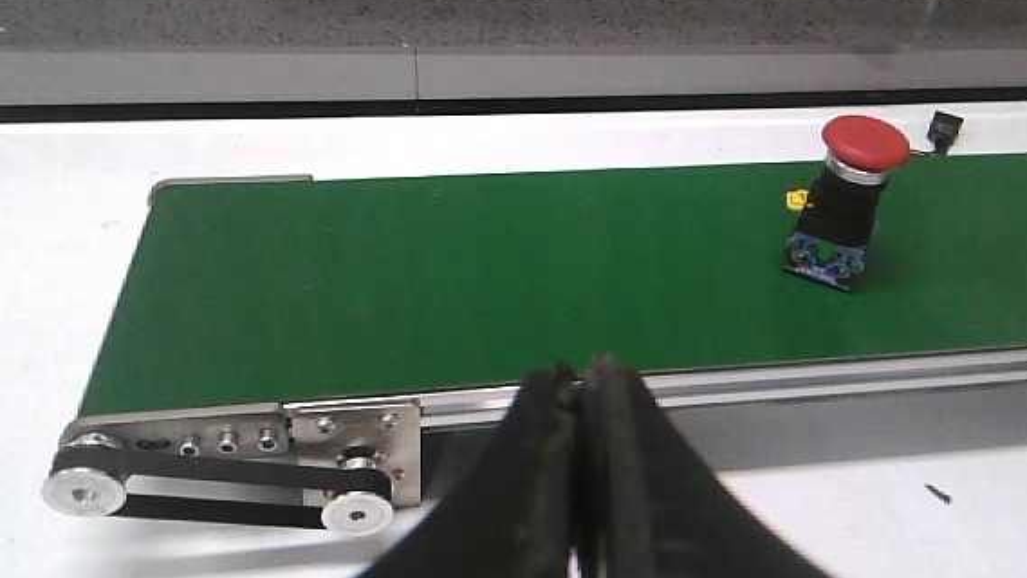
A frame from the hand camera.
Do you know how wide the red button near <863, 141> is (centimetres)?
approximately 3.8 centimetres

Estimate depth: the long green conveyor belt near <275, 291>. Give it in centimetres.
approximately 40.0 centimetres

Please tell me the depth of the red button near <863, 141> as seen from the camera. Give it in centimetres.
approximately 40.8 centimetres

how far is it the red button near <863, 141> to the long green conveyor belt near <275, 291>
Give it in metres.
approximately 0.275 metres

